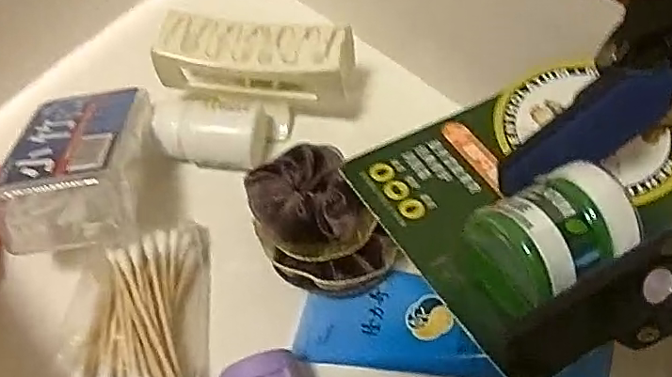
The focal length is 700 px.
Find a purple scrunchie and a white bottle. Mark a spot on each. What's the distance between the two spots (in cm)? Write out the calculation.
Purple scrunchie: pixel (300, 194), depth ≈ 25.0 cm
White bottle: pixel (211, 131), depth ≈ 27.2 cm
Offset across the image ≈ 5.1 cm
Depth offset = 27.2 - 25.0 = 2.2 cm
Distance = √(offset across the image² + depth offset²) = √(5.1² + 2.2²) = 5.6 cm
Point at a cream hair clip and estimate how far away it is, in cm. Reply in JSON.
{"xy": [253, 53], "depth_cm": 26.8}
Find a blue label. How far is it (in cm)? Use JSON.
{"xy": [71, 164], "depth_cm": 22.3}
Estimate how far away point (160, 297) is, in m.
0.247
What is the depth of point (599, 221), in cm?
16.0
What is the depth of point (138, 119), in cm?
26.1
